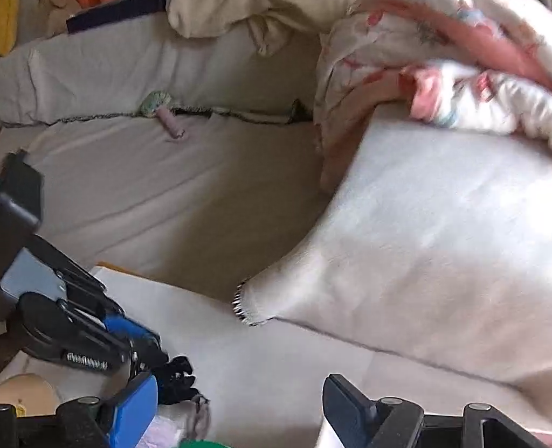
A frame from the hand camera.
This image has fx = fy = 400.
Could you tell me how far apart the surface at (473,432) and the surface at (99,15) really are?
115.3 cm

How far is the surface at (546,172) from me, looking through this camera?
29.7 cm

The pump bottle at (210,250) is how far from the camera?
Pump bottle not found

